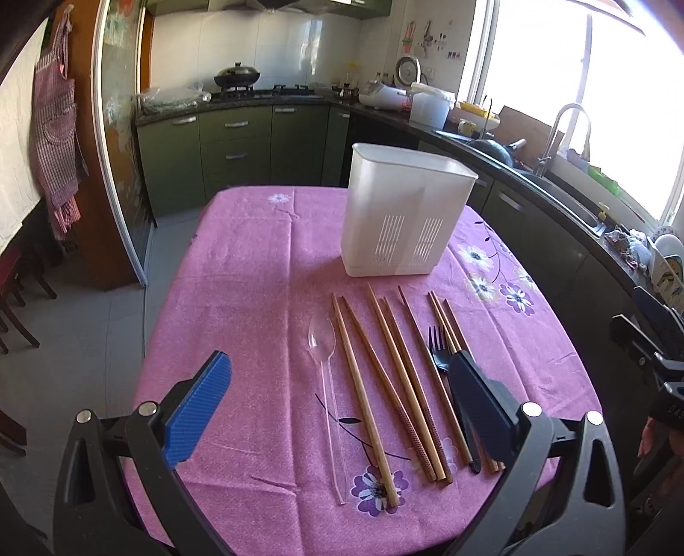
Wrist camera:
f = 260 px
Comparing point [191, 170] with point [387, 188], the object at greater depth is point [191, 170].
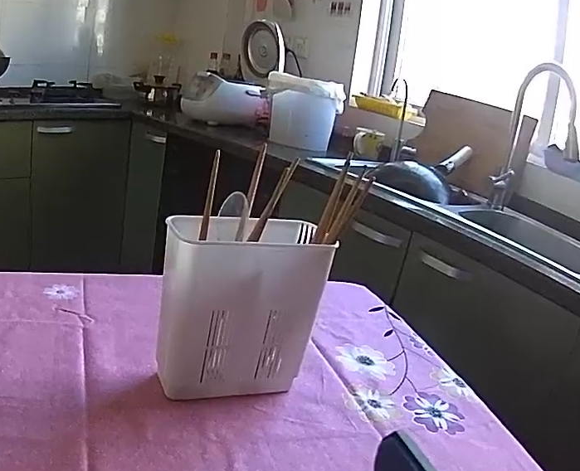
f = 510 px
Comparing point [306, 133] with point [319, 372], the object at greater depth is point [306, 133].
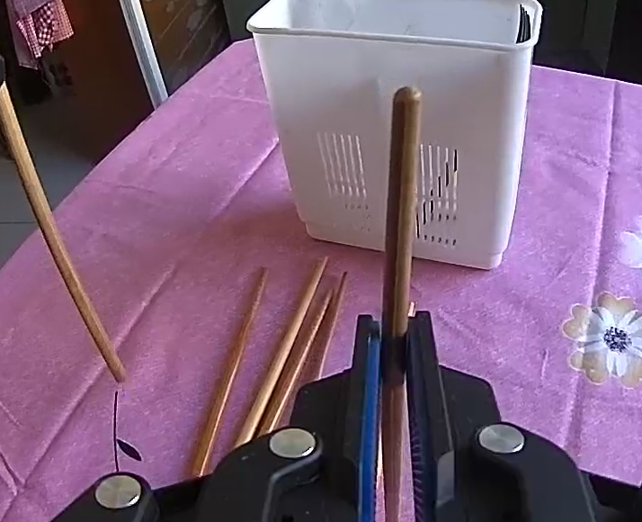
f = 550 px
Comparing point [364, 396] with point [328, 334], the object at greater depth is point [328, 334].
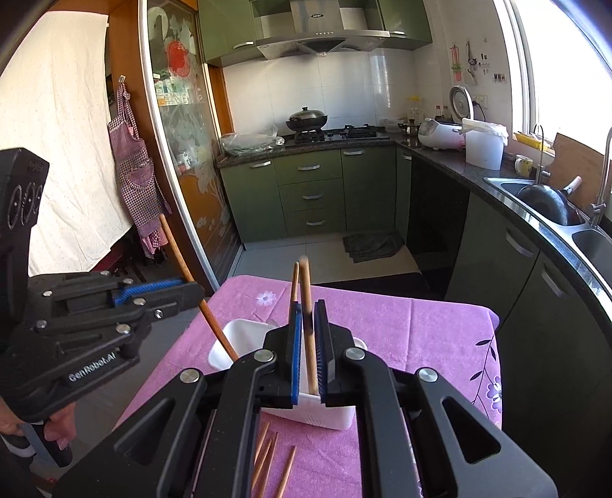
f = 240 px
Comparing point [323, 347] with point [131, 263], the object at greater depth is point [131, 263].
